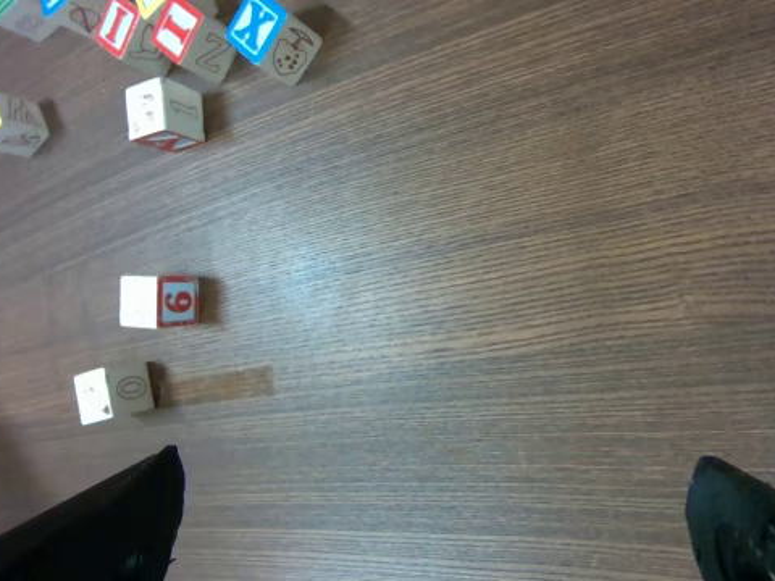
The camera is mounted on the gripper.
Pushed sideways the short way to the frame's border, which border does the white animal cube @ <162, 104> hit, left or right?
Left.
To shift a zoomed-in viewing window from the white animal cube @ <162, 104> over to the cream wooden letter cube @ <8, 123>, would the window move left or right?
Left.
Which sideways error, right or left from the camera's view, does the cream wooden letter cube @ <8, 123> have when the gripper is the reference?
Left.
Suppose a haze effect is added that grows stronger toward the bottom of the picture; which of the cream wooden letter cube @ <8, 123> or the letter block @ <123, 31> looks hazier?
The cream wooden letter cube.
